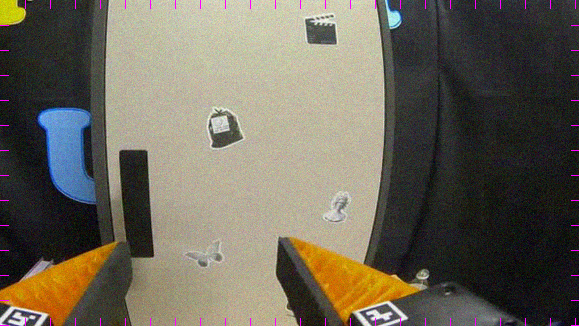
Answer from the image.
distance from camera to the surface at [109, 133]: 0.294 m
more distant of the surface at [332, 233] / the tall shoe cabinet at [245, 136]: the surface at [332, 233]
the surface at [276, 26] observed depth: 0.337 m
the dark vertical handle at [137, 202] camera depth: 0.321 m
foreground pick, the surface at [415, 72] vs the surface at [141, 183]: the surface at [141, 183]
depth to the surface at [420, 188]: 1.203 m
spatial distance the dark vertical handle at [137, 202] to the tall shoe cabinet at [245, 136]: 0.149 m
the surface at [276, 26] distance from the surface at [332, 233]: 0.311 m
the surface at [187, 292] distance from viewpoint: 0.380 m
